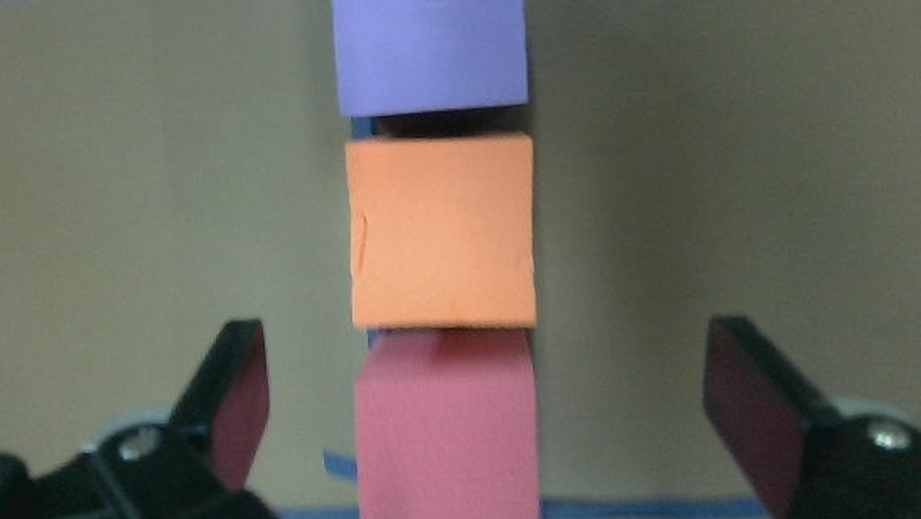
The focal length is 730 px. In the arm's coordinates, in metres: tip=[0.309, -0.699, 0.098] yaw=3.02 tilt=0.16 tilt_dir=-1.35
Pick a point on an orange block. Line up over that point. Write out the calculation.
Orange block: pixel (442, 204)
Spot straight below the gripper: (486, 279)
Offset right in the image ≈ -0.013 m
Offset up in the image ≈ 0.022 m
Image right, in the arm's axes = (cos(yaw), sin(yaw)) = (cos(3.02), sin(3.02)) = (-0.993, 0.121)
Image up, in the arm's axes = (-sin(yaw), cos(yaw)) = (-0.121, -0.993)
Move = offset right × image right + offset up × image up = -0.013 × (-0.993, 0.121) + 0.022 × (-0.121, -0.993) = (0.010, -0.023) m
New position = tip + move = (0.309, -0.699) + (0.010, -0.023) = (0.319, -0.722) m
Distance to move = √(0.010² + (-0.023)²) = 0.025 m
Lined up before moving (within 0.02 m)? 0.025 ≥ 0.02, so no
